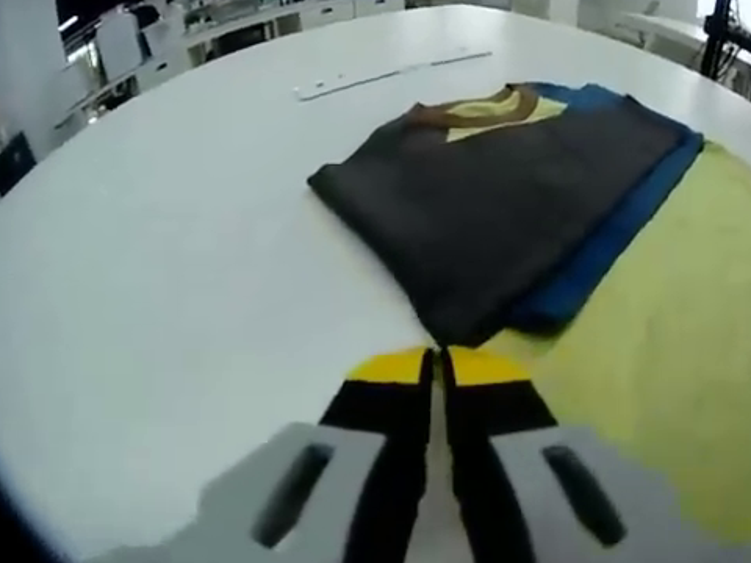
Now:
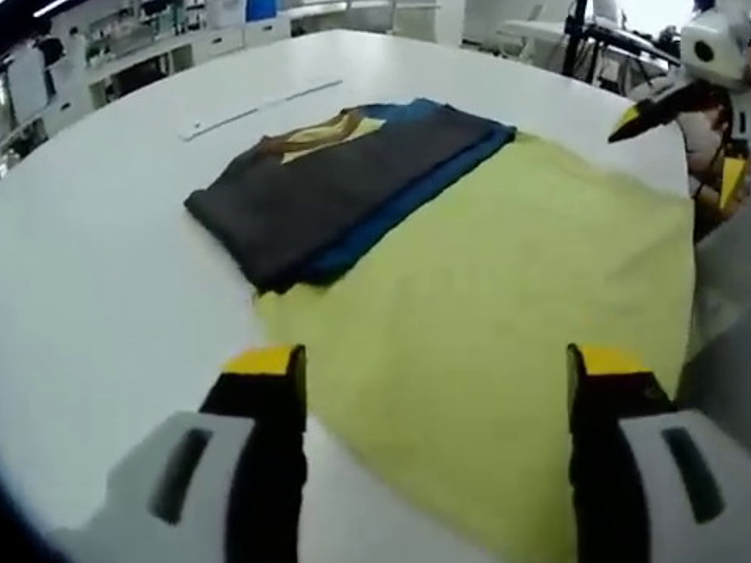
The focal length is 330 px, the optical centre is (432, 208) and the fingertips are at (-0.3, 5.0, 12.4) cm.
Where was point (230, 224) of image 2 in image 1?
[380, 215]
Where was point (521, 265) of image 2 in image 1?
[750, 310]
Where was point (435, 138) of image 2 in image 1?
[630, 135]
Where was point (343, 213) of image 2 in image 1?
[561, 220]
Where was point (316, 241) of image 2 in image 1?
[541, 259]
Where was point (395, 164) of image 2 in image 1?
[597, 163]
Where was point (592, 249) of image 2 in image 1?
out of view
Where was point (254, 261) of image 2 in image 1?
[443, 273]
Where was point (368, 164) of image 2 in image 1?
[565, 158]
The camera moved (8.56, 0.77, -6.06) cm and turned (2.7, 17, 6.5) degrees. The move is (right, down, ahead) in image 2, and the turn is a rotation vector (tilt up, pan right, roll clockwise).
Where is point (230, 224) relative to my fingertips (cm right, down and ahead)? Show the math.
In image 1: (380, 215)
Lens distortion: too large to triangulate
Depth by eye ≈ 23.2 cm
Right of the camera ≈ -16.4 cm
Down from the camera ≈ 1.3 cm
Offset = (right, down, depth) - fingertips = (-16.4, 1.3, 23.2) - (-0.3, 5.0, 12.4) = (-16.1, -3.7, 10.8) cm
Between the fingers? no
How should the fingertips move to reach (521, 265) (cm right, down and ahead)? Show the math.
In image 1: (750, 310)
Lens distortion: too large to triangulate
Depth by eye ≈ 22.6 cm
Right of the camera ≈ 6.3 cm
Down from the camera ≈ 4.0 cm
Offset = (right, down, depth) - fingertips = (6.3, 4.0, 22.6) - (-0.3, 5.0, 12.4) = (6.6, -1.0, 10.2) cm
Between the fingers? no
